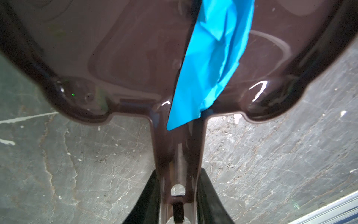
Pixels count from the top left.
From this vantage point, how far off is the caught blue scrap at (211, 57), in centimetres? I'd say 6.4 cm.
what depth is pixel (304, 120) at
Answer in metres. 0.106 m from the camera.
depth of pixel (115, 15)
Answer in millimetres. Estimated at 63 mm.
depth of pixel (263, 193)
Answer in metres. About 0.148 m.
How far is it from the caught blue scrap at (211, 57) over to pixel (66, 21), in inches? Close to 3.0 in.
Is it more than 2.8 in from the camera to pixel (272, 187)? Yes.
